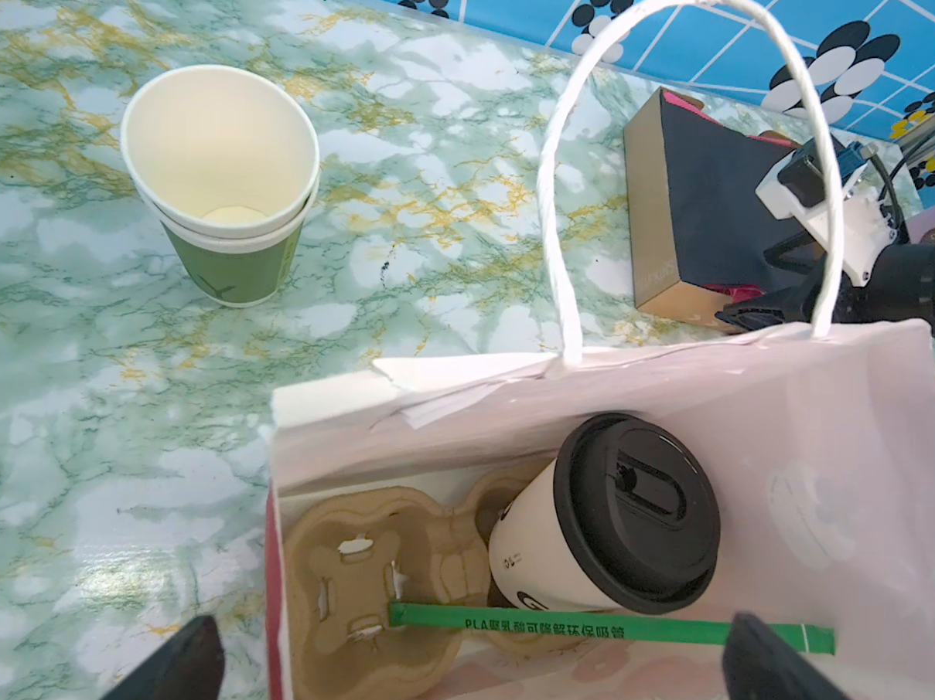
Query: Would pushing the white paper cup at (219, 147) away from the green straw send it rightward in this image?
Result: no
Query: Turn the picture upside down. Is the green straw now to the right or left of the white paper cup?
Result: left
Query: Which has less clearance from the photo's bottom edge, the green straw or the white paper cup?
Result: the green straw
